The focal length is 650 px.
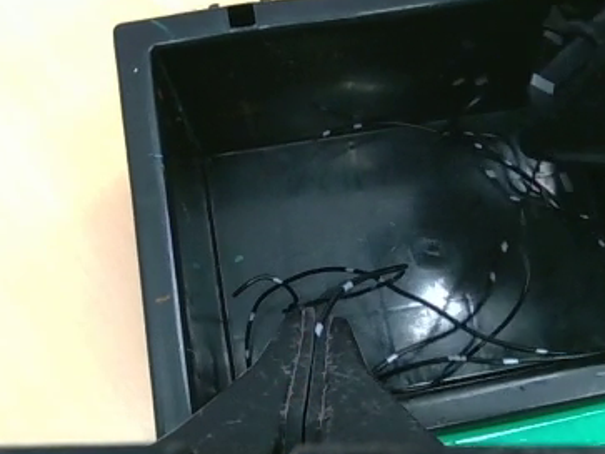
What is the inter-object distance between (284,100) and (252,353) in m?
0.08

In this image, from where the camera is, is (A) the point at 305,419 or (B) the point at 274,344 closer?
(A) the point at 305,419

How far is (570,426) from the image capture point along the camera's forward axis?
144 millimetres

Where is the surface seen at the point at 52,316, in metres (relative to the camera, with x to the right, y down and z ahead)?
(-0.087, 0.031, 0.231)

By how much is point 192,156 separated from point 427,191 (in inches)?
3.29

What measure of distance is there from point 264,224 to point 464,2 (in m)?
0.10

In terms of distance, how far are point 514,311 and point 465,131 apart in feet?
0.22

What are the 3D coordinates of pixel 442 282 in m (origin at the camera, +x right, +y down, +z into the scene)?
(0.049, 0.020, 0.226)

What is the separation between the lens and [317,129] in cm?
23.1

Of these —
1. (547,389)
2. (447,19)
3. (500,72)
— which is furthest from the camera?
(500,72)

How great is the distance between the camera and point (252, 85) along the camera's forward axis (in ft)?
0.65

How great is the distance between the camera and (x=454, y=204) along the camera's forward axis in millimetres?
233

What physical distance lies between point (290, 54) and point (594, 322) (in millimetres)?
138

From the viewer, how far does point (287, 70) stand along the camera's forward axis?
0.19 m

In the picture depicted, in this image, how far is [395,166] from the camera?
0.773ft

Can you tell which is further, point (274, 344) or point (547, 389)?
point (547, 389)

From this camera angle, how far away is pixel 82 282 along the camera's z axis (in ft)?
0.77

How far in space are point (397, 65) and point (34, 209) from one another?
0.14m

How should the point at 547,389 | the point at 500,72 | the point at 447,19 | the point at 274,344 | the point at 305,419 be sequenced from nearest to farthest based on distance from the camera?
the point at 305,419, the point at 274,344, the point at 547,389, the point at 447,19, the point at 500,72

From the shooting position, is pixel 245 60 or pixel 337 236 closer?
pixel 245 60

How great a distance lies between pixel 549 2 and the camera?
18.2 centimetres

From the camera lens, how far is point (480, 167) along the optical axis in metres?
0.24

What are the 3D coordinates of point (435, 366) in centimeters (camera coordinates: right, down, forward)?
(4.5, 4.7, 21.7)
